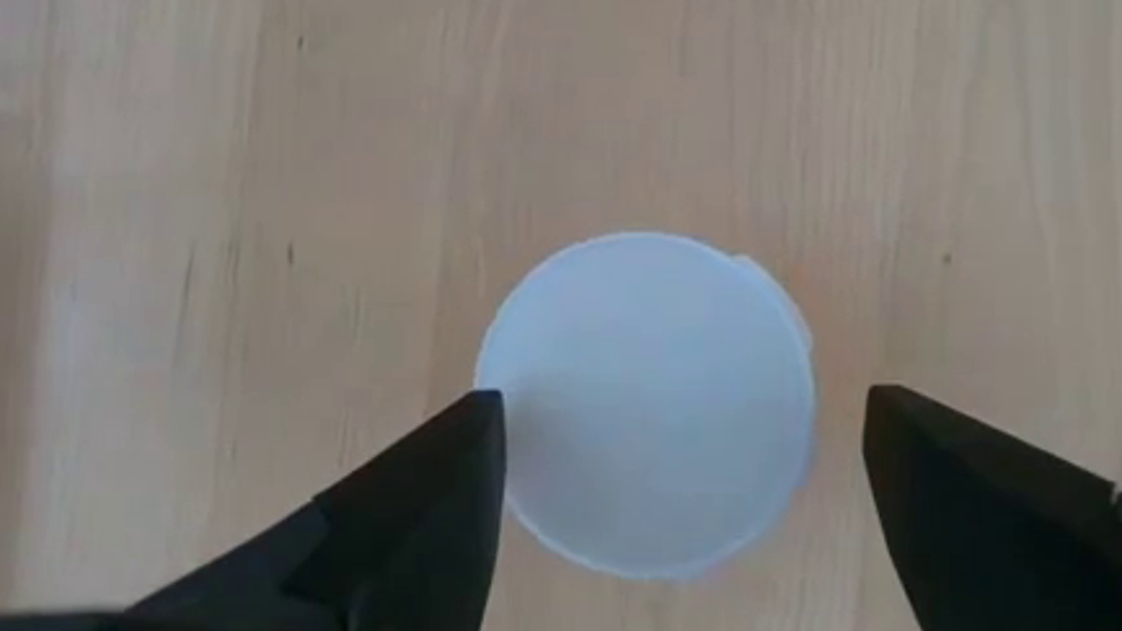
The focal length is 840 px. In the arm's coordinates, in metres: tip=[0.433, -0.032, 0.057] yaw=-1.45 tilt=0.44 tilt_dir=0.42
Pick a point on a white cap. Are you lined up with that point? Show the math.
White cap: at (647, 345)
Going straight down, the gripper lands at: (702, 435)
Offset right in the image ~ -0.007 m
Offset up in the image ~ 0.011 m
Image right, in the arm's axes = (cos(yaw), sin(yaw)) = (cos(-1.45), sin(-1.45)) = (0.121, -0.993)
Image up, in the arm's axes = (-sin(yaw), cos(yaw)) = (0.993, 0.121)
Move = offset right * image right + offset up * image up = -0.007 * (0.121, -0.993) + 0.011 * (0.993, 0.121) = (0.010, 0.008) m
Goal = tip + move = (0.433, -0.032) + (0.010, 0.008) = (0.443, -0.024) m
Distance to move = sqrt(0.010**2 + 0.008**2) = 0.013 m
Lined up (within 0.02 m)? 0.013 < 0.02, so yes
